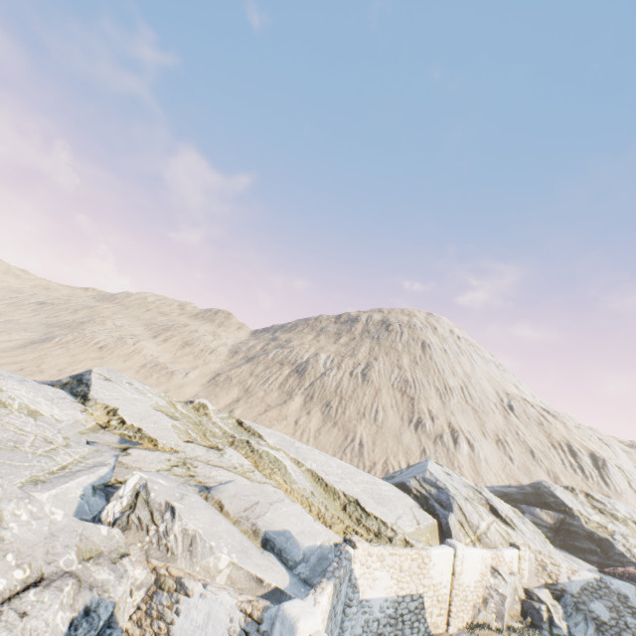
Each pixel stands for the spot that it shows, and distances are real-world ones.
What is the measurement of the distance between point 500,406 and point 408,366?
1930cm

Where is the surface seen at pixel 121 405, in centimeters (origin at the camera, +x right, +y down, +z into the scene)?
(-899, 403, 1456)

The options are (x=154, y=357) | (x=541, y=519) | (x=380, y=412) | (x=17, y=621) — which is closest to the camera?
(x=17, y=621)

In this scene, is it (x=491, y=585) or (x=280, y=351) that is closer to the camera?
(x=491, y=585)

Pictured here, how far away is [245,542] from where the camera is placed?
902cm

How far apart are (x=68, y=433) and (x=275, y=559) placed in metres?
8.70

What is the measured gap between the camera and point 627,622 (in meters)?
16.2

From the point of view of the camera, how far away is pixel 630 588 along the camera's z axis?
16672 millimetres

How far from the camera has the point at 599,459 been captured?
173 feet

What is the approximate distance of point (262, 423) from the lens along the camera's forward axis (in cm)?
5047

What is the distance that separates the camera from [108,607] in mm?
5746

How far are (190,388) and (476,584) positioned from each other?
5650 cm

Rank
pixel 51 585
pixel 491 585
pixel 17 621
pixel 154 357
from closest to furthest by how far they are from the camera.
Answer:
1. pixel 17 621
2. pixel 51 585
3. pixel 491 585
4. pixel 154 357

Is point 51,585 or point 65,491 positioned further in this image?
point 65,491

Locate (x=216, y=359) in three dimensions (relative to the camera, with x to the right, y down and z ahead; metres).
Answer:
(-25.22, 10.21, 78.75)

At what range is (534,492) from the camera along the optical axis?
3095 centimetres

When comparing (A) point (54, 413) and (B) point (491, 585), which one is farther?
(B) point (491, 585)

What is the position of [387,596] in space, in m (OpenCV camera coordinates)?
(2.55, 10.30, 11.75)

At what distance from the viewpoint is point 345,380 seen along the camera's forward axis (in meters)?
64.2

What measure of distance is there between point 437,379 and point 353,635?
6181 cm

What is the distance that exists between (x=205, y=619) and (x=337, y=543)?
7.59 m

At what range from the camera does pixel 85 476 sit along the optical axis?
9586mm

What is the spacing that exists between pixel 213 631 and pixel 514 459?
5771 centimetres
